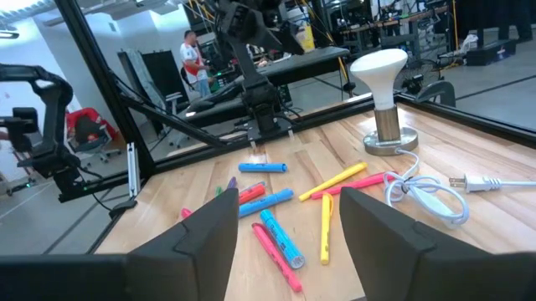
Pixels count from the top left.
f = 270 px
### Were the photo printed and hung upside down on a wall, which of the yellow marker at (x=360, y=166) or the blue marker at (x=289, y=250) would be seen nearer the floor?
The yellow marker.

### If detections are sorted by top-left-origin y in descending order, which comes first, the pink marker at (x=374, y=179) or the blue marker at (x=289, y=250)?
The blue marker.

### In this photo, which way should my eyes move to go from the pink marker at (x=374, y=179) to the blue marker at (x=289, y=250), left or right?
Left.

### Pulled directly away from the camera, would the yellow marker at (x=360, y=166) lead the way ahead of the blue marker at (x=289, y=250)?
Yes.

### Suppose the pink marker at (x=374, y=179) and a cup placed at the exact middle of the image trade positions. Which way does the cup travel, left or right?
Right.

